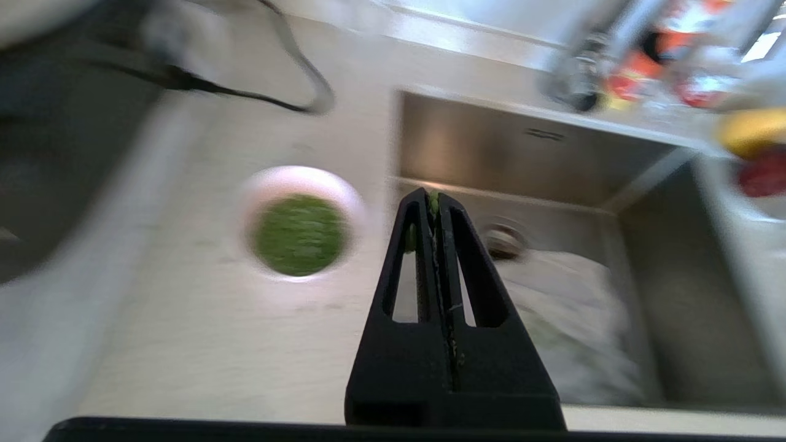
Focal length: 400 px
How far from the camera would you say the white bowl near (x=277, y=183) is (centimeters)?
43.2
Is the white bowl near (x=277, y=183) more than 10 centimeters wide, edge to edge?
yep
